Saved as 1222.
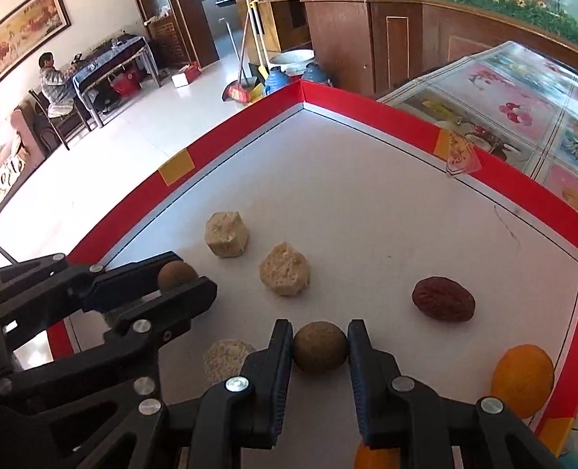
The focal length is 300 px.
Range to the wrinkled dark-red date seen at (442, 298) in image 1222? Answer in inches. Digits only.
4.4
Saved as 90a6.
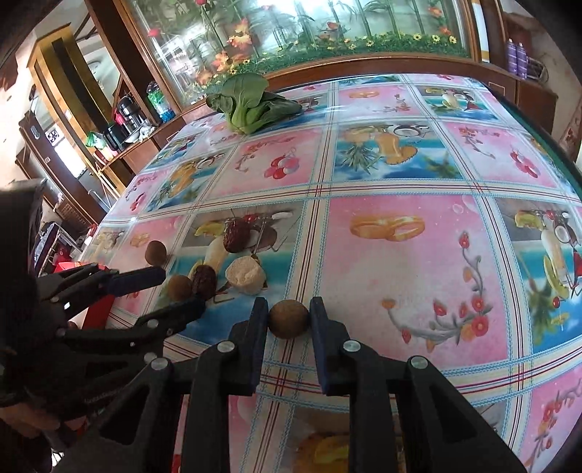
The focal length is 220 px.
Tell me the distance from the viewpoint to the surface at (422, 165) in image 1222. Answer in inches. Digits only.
6.9
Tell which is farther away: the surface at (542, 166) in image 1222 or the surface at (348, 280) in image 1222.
surface at (542, 166) in image 1222
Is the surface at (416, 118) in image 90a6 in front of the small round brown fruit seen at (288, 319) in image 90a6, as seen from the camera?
no
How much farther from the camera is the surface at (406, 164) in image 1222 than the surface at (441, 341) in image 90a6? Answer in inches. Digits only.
3.5
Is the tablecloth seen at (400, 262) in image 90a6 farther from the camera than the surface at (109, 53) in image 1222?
no
